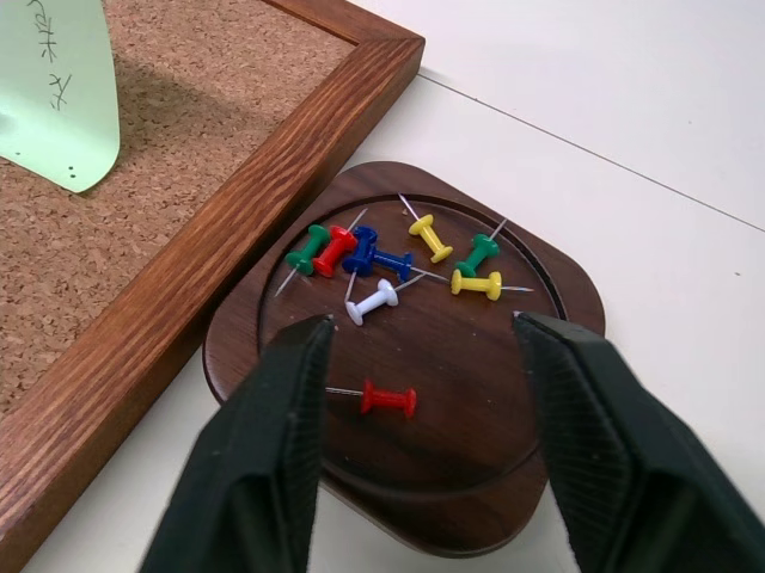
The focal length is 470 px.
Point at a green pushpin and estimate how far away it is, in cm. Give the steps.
Position in the image: (299, 259)
Endpoints: (274, 295), (326, 230)
Apparent size = sqrt((326 - 274)**2 + (295 - 230)**2) = 83 px
True size ~ 2.3 cm
Depth = focal length * true size / apparent size = 470 * 2.3 / 83 = 13.0 cm
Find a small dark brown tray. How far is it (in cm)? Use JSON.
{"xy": [452, 478], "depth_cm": 10.8}
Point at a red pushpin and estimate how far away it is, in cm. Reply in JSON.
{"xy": [402, 400], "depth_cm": 11.4}
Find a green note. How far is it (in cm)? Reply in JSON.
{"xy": [60, 118], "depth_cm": 13.3}
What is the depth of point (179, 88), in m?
0.147
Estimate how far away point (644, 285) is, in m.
0.156
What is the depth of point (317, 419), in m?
0.082
